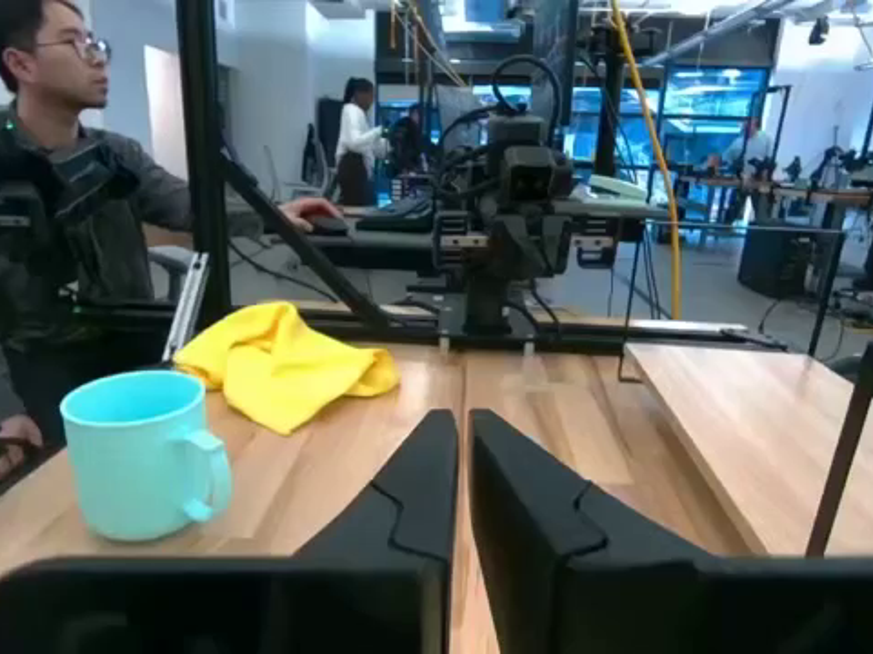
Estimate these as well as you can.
<question>As seen in the frame, on which horizontal side of the fingertips is the handle?</question>
<answer>left</answer>
<question>which way from the cyan mug are the jaws in the image, right or left?</question>
<answer>right</answer>
